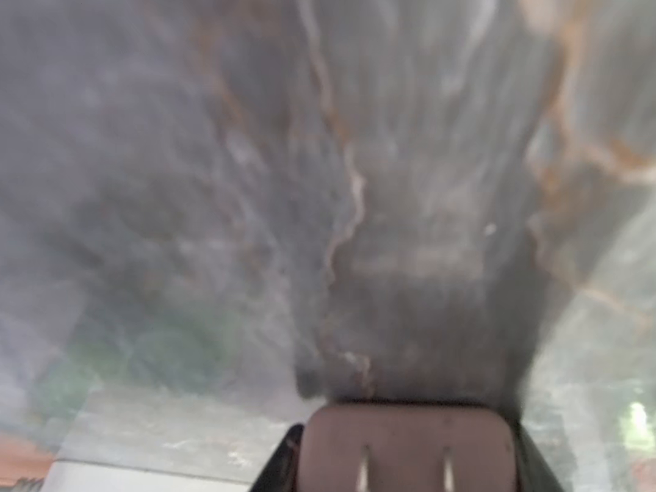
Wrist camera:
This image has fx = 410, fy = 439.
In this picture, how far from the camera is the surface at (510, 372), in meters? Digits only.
0.070

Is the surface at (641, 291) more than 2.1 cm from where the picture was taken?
Yes

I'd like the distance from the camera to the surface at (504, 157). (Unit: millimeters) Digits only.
34

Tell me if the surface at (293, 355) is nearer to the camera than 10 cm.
Yes

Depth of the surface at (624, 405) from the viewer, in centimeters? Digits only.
7.6

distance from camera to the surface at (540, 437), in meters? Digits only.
0.099

